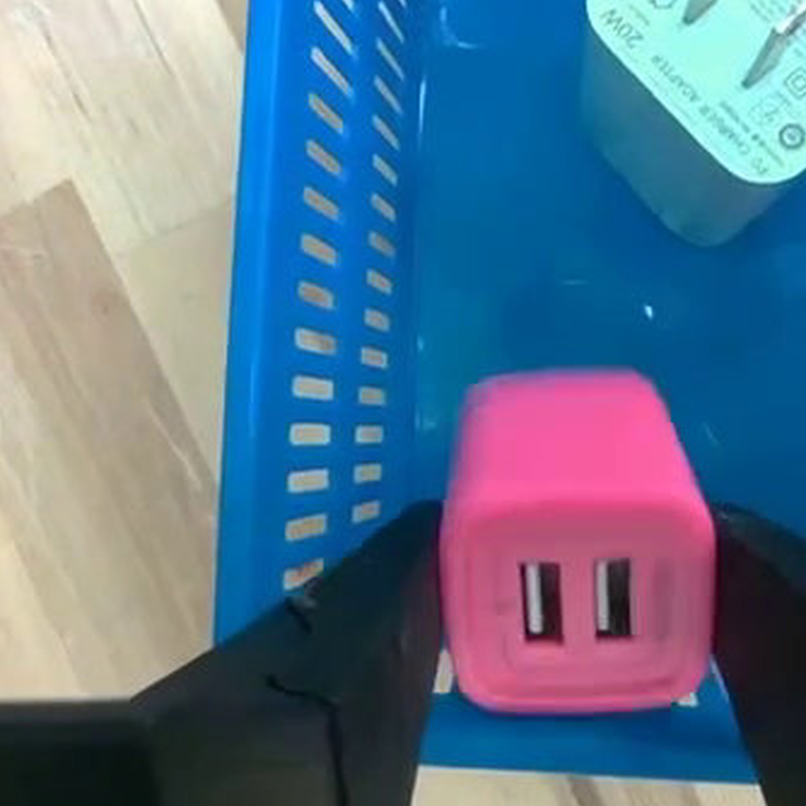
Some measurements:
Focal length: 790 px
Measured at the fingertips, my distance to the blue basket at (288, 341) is 50 millimeters.
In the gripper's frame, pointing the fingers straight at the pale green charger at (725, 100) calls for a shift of 21 millimeters to the right and 57 millimeters up.
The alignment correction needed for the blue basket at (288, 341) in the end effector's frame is 42 millimeters to the left and 25 millimeters up.
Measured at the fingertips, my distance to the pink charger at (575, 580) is 20 millimeters.
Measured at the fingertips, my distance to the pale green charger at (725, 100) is 68 millimeters.
